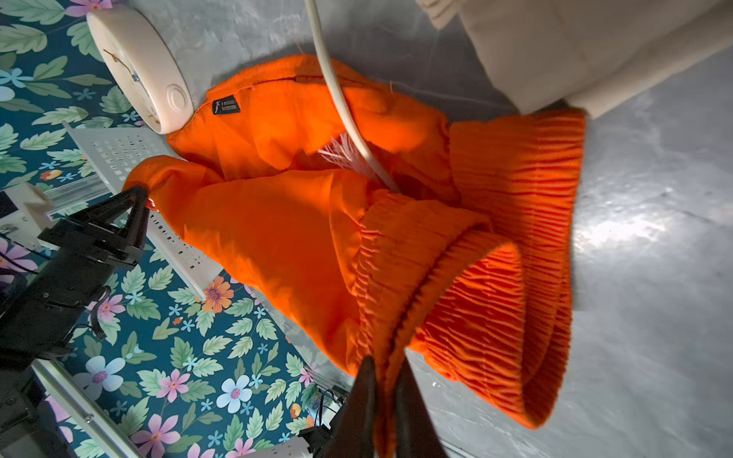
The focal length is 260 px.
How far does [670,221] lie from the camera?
3.83 inches

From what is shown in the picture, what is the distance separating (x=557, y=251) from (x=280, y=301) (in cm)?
17.8

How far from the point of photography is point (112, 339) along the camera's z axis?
0.63 m

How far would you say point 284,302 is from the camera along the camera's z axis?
19.0 centimetres

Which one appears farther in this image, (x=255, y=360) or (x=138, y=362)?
(x=255, y=360)

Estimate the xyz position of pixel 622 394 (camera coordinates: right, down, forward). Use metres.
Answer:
(0.140, 0.095, 0.150)

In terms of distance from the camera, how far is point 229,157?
0.27m

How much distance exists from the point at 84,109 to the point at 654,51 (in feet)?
2.49

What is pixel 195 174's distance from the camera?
0.986 feet

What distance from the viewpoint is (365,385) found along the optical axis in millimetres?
71

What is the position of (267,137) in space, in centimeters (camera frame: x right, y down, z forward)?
(-9.4, -6.4, 20.9)

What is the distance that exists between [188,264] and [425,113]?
0.51 meters

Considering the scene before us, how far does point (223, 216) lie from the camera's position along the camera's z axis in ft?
0.76

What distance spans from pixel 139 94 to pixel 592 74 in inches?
18.63

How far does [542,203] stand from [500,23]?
62mm

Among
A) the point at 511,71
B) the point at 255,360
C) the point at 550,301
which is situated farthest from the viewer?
the point at 255,360

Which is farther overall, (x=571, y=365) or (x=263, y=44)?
(x=263, y=44)

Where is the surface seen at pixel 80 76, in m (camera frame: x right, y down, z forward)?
(-0.496, -0.223, 0.420)

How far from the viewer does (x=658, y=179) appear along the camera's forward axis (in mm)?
93

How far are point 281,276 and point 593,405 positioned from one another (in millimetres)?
227

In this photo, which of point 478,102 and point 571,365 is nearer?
point 478,102

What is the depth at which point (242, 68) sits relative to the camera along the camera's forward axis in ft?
0.71

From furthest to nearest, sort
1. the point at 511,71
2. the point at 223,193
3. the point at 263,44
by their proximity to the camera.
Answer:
the point at 223,193 → the point at 263,44 → the point at 511,71
